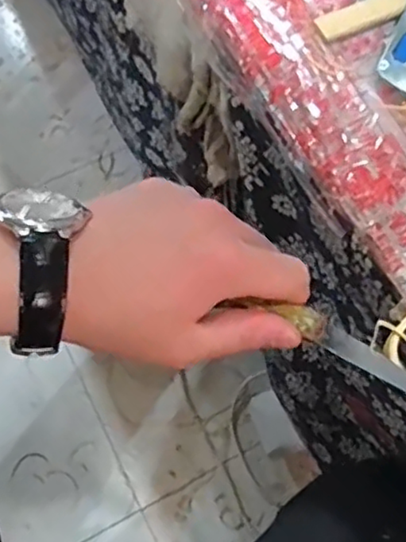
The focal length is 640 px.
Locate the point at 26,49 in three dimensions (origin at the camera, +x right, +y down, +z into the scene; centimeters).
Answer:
(-35.9, -45.2, 134.7)

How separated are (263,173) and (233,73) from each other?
3.24 inches

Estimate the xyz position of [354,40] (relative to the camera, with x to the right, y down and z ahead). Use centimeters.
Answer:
(9.7, -14.7, 40.3)

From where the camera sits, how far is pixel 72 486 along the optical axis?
1.001 m

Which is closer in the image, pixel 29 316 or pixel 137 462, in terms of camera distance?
pixel 29 316

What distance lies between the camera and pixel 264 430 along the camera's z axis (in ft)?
3.314

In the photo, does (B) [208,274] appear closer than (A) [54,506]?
Yes

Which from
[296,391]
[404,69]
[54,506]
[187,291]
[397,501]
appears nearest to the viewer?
[187,291]

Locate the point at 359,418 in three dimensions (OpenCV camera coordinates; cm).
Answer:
(16.9, 15.9, 67.9)

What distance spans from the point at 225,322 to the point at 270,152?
0.626ft

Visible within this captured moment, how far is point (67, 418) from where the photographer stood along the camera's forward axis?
104.4 centimetres

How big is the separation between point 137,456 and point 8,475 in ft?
0.644

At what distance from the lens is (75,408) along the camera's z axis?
1.047 m

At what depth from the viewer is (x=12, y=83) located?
133.3 cm

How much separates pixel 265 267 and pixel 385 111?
14.6cm

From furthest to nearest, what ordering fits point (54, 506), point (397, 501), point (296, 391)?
1. point (54, 506)
2. point (296, 391)
3. point (397, 501)

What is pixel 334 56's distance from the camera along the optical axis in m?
0.397

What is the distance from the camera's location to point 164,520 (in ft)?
3.237

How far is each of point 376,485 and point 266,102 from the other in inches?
12.55

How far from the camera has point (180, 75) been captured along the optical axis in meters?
0.513

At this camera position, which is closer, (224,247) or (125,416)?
(224,247)

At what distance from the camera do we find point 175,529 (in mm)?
980

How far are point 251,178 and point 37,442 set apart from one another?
2.287 feet
